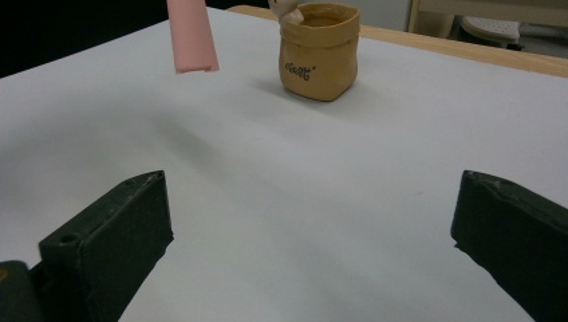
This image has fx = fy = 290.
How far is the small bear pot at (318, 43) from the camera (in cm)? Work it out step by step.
True size: about 7.4 cm
Edge pixels: (281, 49), (356, 53)
Size in the image = sqrt((356 - 281)^2 + (53 - 49)^2) = 75 px
Depth = focal length * true size / size in the image = 290 * 7.4 / 75 = 28.6 cm
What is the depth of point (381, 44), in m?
0.39
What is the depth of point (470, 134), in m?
0.24
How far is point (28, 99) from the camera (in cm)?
39.0
